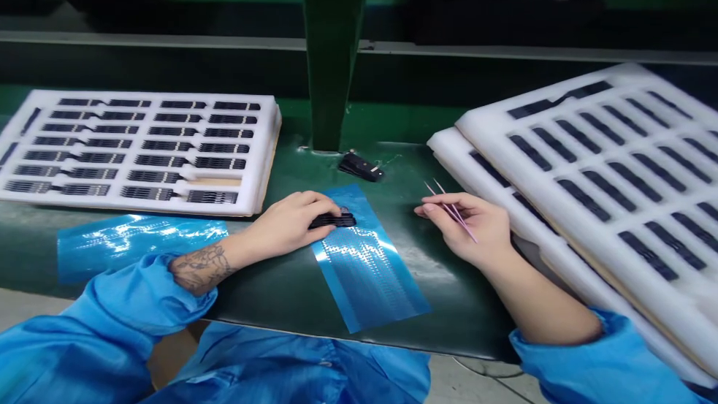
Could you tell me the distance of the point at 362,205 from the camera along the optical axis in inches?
14.15

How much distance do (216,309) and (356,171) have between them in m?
0.33

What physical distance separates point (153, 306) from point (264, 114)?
13.97 inches

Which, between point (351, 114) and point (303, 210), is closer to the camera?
point (303, 210)

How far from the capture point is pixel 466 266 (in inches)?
14.26

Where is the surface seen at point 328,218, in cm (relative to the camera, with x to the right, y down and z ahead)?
(-4.4, 3.0, 31.5)

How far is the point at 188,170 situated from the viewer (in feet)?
0.92

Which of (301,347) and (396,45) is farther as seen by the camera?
(396,45)

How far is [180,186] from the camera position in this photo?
269 millimetres

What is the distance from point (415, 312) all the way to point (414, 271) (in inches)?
2.54

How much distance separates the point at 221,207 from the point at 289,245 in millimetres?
116

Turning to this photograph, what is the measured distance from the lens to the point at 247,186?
284mm

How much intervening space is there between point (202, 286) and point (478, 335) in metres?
0.34

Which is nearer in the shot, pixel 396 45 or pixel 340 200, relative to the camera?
pixel 340 200

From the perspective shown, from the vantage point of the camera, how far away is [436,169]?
16.34 inches

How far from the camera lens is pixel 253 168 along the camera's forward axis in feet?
0.98

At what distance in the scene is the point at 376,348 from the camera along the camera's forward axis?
1.305 feet

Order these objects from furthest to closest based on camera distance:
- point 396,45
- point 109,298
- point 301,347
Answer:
point 396,45
point 301,347
point 109,298

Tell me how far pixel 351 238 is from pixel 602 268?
271 mm

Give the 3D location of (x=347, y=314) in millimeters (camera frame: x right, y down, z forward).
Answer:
(-16, 189, 289)

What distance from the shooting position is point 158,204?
0.847 ft

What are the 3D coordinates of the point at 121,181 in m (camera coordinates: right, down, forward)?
(-0.330, -0.040, 0.260)

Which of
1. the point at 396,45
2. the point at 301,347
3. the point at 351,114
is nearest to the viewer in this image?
the point at 301,347
